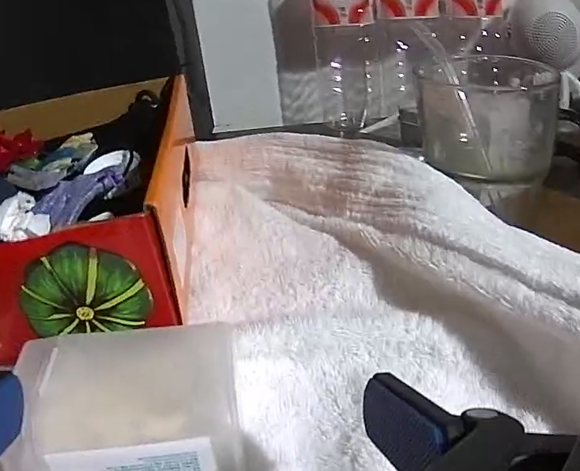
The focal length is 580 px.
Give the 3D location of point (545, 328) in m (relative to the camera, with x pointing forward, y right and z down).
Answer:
(0.196, 0.093, 0.032)

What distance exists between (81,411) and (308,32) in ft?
1.53

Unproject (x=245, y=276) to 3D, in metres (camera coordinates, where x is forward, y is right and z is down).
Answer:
(0.296, -0.022, 0.021)

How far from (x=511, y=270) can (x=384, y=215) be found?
0.09m

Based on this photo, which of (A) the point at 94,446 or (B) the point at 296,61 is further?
(B) the point at 296,61

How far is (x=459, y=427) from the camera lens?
0.10 m

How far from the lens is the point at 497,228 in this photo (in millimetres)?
253

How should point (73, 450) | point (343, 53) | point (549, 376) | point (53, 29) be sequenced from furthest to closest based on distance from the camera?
point (343, 53)
point (53, 29)
point (549, 376)
point (73, 450)

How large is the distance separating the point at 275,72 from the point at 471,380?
435 millimetres

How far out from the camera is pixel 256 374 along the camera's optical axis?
237 millimetres

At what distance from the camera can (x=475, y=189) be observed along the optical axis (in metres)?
0.30

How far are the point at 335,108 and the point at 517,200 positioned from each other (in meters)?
0.32

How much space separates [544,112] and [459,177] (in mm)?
59

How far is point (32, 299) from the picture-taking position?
0.23 m

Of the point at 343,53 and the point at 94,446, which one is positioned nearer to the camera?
the point at 94,446

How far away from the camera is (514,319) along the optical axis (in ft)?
0.68

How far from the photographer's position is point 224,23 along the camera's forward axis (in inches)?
21.95

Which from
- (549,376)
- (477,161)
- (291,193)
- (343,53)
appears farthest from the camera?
(343,53)

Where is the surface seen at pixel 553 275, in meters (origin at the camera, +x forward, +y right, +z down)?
(0.205, 0.100, 0.015)

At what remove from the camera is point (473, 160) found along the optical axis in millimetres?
307

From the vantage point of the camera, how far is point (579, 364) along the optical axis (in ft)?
0.60

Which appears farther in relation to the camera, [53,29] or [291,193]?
[53,29]

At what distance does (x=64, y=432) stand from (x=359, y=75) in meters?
0.47
